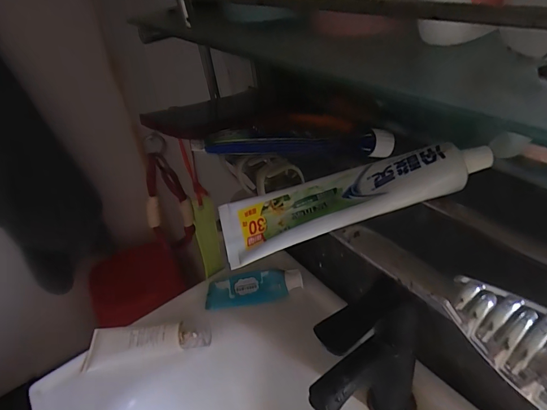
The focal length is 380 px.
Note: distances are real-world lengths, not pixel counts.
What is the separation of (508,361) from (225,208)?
0.184 metres

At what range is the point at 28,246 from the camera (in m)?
1.130

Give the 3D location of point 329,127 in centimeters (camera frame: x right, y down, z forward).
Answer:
(5.2, -7.3, 35.7)

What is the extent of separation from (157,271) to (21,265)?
0.403 metres

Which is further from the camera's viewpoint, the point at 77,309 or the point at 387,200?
the point at 77,309

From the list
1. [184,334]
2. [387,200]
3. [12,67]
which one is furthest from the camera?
[12,67]

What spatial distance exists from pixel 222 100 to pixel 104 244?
1.011 metres

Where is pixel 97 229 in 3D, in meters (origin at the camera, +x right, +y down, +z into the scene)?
(-0.587, 0.080, 1.233)

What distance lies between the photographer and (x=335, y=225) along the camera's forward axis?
0.239 m

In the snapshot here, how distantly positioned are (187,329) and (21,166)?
0.888 meters

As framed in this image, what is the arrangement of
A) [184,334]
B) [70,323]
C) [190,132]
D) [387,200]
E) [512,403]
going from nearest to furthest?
[387,200], [190,132], [512,403], [184,334], [70,323]

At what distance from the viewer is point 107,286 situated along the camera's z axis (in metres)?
1.242

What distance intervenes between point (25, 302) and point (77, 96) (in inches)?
26.26

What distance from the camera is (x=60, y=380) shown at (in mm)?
483

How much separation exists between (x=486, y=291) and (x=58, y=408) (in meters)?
0.510

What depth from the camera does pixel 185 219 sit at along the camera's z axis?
382 millimetres

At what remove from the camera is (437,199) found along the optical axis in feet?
0.833

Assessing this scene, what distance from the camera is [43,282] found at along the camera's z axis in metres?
1.166

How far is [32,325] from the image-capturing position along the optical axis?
3.847 ft

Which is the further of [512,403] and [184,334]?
[184,334]

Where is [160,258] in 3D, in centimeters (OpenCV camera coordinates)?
(-38.2, 18.1, 125.4)

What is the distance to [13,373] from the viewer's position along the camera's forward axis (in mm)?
1153
